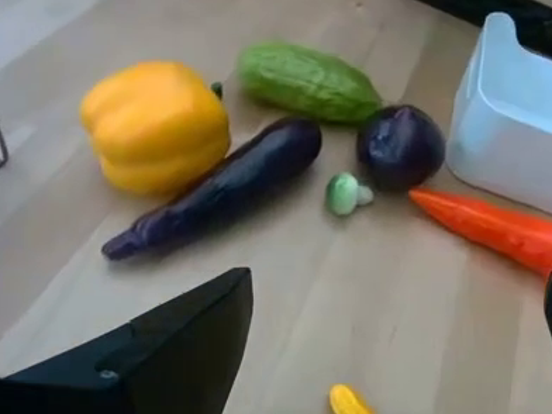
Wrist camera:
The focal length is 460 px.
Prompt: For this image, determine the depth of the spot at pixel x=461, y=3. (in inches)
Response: approx. 19.6 inches

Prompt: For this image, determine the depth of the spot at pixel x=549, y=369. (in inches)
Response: approx. 3.3 inches

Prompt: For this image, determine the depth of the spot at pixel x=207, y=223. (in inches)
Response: approx. 11.6 inches

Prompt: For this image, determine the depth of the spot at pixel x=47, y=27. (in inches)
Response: approx. 16.2 inches

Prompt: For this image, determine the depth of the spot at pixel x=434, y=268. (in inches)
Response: approx. 12.4 inches

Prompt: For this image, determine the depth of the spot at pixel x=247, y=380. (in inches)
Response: approx. 10.3 inches

